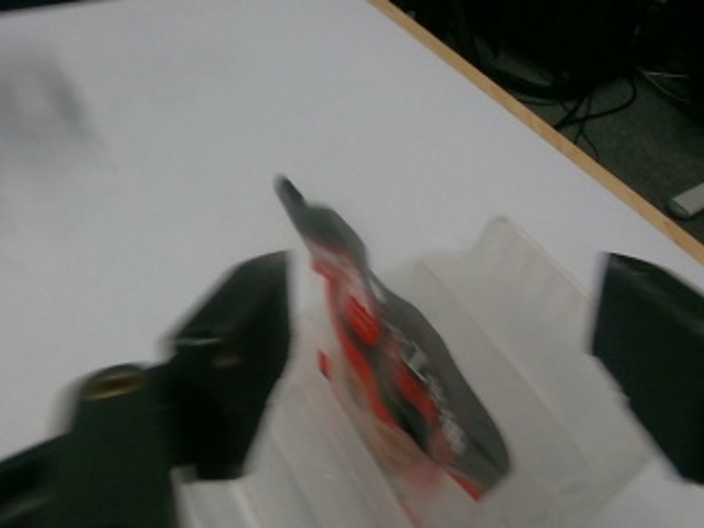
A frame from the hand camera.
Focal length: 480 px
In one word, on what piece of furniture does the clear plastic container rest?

Table.

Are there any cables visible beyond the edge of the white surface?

Yes, dark cables are visible.

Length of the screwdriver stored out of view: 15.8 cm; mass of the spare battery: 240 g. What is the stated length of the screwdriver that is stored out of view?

The stated length of the screwdriver is 15.8 cm.

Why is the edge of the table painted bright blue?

The table's edge is not blue; it is a light wood colour.

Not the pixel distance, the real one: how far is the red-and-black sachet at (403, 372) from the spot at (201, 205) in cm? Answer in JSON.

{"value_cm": 26.5}

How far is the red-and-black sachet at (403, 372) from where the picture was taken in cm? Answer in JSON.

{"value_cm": 15.2}

